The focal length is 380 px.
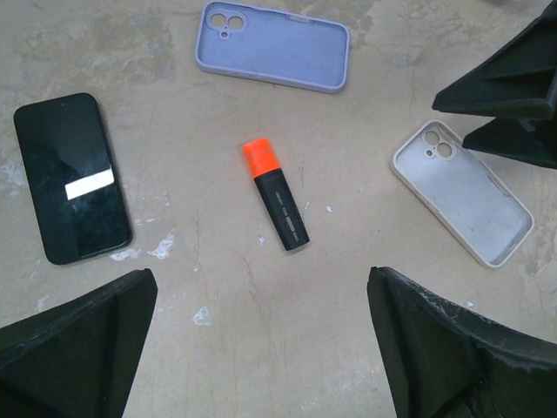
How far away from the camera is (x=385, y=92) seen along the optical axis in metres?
0.390

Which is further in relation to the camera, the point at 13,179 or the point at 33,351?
the point at 13,179

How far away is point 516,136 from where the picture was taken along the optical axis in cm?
31.1

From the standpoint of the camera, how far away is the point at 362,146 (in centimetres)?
37.4

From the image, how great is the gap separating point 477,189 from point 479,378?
357mm

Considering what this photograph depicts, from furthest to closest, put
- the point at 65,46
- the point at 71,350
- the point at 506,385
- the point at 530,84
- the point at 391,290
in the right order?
1. the point at 65,46
2. the point at 530,84
3. the point at 391,290
4. the point at 71,350
5. the point at 506,385

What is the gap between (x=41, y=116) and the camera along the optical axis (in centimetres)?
33.1

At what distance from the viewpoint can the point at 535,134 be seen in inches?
11.83

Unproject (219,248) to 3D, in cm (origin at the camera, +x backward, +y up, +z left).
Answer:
(-33.7, -3.6, 5.3)

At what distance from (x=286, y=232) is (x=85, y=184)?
0.181 metres

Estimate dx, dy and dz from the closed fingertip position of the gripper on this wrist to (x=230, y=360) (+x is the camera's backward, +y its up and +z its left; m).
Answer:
(-0.172, -0.103, 0.035)

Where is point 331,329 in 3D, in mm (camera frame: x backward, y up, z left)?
(-335, -109, -47)

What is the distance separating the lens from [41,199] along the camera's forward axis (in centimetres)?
31.9

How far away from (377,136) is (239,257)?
183 millimetres

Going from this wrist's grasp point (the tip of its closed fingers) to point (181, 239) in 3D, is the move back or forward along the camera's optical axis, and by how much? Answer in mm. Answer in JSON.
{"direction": "forward", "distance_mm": 186}

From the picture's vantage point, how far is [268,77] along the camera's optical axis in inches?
14.49

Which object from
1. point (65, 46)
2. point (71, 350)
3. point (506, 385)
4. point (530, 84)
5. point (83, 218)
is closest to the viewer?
point (506, 385)

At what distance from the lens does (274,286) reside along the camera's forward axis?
33.7 centimetres

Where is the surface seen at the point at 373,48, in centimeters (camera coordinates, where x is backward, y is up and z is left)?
(-39.9, 17.2, -10.2)

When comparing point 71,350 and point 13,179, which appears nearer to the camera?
point 71,350

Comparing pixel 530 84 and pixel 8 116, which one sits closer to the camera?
pixel 530 84

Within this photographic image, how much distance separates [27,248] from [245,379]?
217 millimetres

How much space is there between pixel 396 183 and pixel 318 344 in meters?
0.172

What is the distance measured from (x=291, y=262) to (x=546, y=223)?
274mm

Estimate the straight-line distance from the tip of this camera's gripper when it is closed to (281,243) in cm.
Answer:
19.7

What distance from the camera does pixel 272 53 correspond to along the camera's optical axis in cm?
37.8

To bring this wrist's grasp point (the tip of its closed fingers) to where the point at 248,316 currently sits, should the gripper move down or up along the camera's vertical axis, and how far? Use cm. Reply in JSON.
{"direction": "down", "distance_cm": 6.8}
